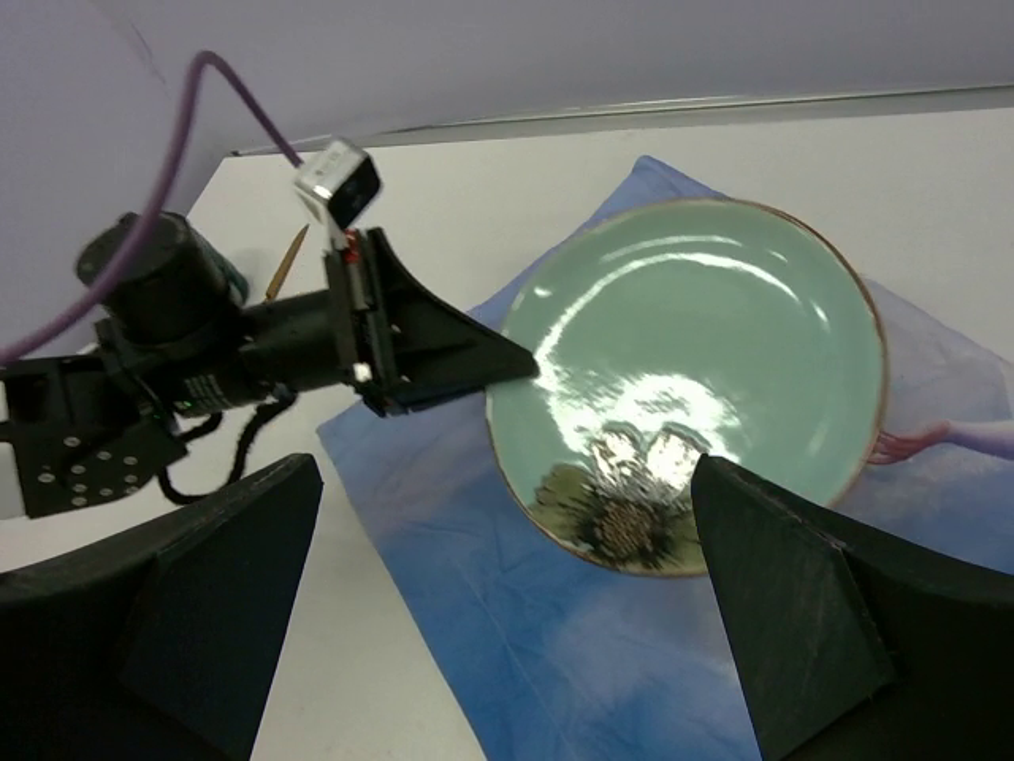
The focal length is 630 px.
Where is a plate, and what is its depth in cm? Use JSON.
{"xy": [694, 325], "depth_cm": 32.4}
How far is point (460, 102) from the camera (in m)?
0.719
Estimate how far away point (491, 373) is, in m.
0.348
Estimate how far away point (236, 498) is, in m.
0.110
